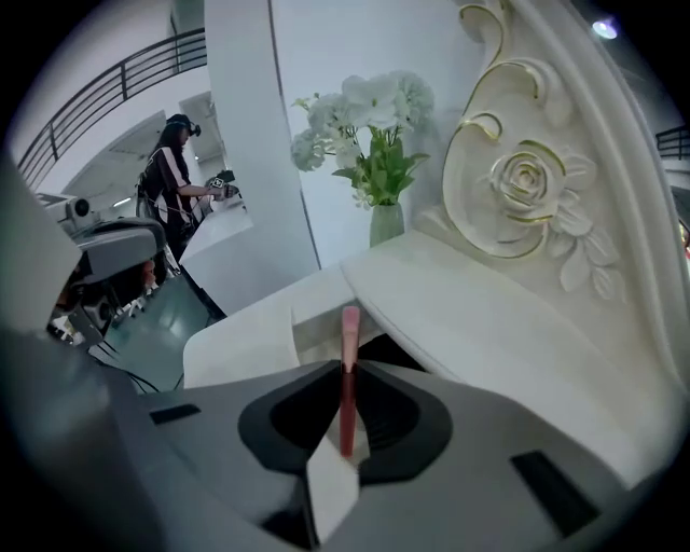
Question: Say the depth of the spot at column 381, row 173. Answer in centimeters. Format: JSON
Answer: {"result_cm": 14.7}

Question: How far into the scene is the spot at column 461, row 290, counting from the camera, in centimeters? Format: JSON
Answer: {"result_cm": 13.3}

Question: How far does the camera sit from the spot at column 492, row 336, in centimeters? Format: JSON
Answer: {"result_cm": 9.6}

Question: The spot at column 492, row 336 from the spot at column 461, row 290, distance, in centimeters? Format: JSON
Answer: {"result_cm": 5.0}

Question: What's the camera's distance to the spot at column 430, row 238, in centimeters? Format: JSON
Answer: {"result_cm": 19.7}

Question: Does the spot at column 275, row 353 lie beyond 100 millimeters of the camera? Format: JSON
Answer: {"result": true}

